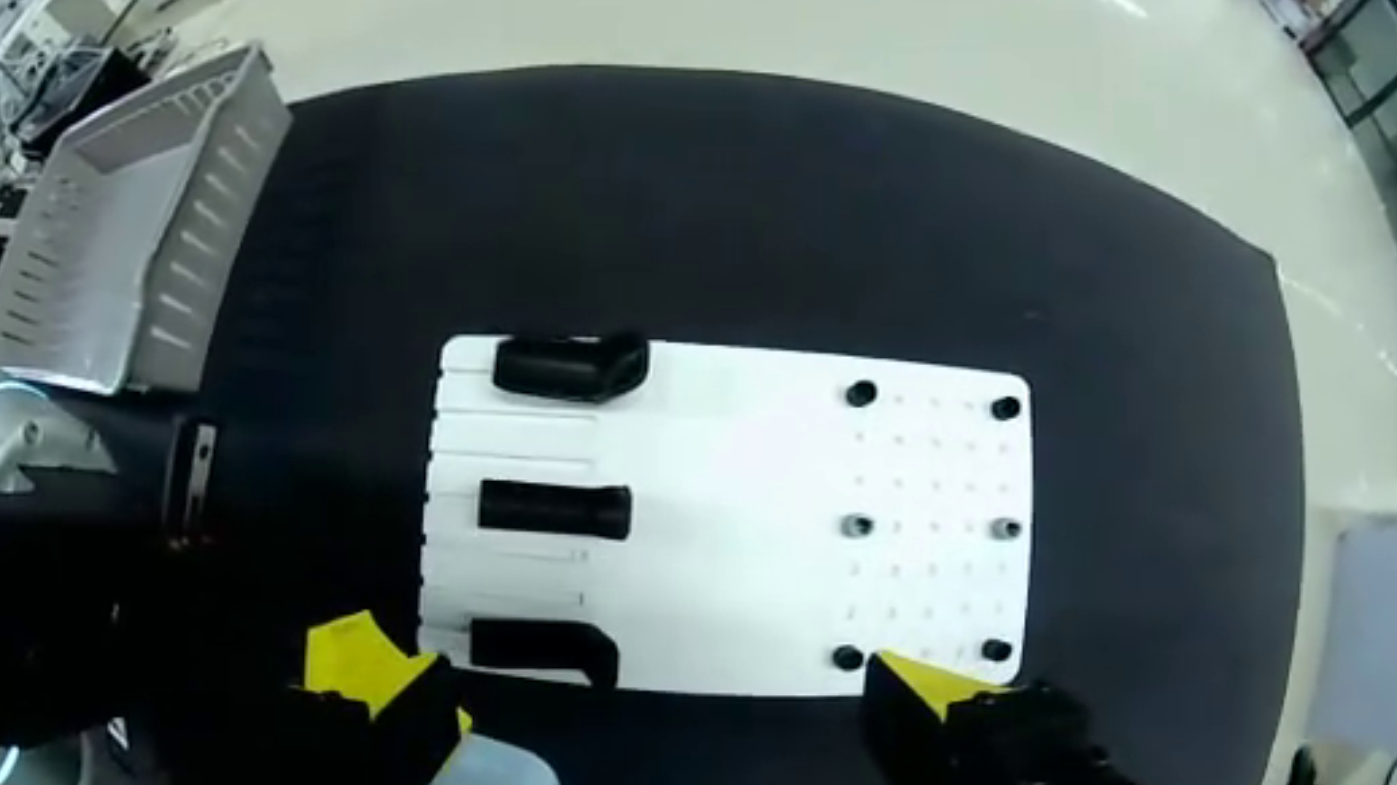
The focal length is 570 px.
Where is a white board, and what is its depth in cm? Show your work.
Position in the image: (734, 508)
Opposite edges: (716, 693), (740, 346)
Size in pixels = √((740 - 716)² + (693 - 346)²) = 348 px
Real size ≈ 15.8 cm
Distance from the camera = focal length · real size / size in pixels = 570 · 15.8 / 348 = 25.9 cm
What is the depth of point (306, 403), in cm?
25.9
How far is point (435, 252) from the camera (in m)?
0.269
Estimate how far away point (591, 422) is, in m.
0.254
